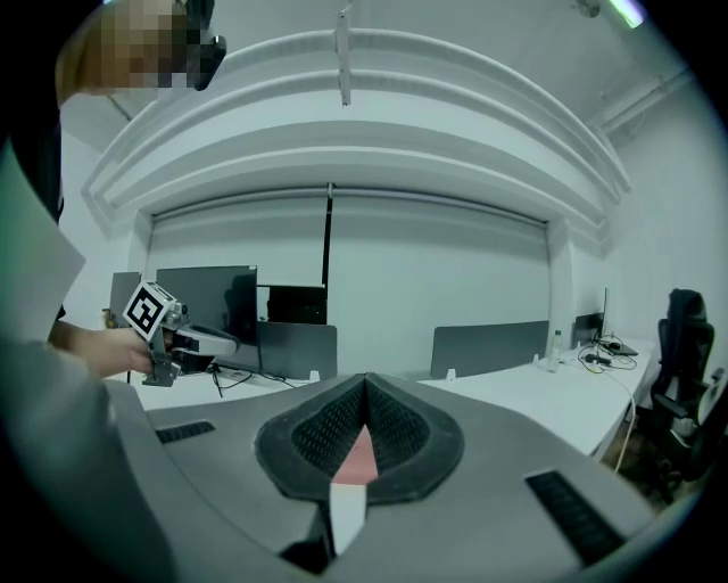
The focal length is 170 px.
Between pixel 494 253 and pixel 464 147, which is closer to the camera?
pixel 464 147

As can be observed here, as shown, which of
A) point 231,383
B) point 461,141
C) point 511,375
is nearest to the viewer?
point 231,383

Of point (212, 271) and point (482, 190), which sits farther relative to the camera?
point (482, 190)

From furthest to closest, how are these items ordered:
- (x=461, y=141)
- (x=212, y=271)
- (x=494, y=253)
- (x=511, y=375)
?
(x=494, y=253)
(x=461, y=141)
(x=511, y=375)
(x=212, y=271)

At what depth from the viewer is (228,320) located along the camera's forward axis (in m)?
0.509

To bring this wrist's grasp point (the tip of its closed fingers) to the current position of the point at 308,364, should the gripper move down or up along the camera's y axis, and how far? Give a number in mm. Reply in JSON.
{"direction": "down", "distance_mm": 258}

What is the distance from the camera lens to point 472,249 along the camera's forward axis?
1.007 meters

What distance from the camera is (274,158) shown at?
75.8 centimetres

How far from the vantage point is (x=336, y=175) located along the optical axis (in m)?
0.865

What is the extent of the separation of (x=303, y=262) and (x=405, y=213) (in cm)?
68.9

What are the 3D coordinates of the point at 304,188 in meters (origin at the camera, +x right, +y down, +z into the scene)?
(-0.383, -0.636, 0.945)

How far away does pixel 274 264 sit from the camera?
962mm

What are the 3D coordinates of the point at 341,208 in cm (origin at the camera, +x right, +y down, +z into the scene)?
(-14.5, -49.7, 98.2)

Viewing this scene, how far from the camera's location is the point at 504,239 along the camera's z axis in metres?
1.024

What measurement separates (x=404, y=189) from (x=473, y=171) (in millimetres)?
445

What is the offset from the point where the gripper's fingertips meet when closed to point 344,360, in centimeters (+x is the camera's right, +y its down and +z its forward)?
(-11.8, 35.2, 84.2)

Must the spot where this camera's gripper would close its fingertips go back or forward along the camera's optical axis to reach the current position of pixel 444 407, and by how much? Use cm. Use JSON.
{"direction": "back", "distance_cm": 4.8}

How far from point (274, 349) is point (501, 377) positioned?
1.045m

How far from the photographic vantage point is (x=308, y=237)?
3.191 ft

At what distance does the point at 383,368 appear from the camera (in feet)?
3.126

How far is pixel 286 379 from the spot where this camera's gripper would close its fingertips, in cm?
72.8

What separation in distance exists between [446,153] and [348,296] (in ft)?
3.423

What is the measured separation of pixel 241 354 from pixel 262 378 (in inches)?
7.88

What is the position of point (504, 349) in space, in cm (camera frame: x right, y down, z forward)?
(70.6, 29.8, 70.8)

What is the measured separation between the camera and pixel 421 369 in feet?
3.145

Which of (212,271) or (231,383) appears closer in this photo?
(212,271)

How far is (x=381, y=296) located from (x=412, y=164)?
0.755 meters
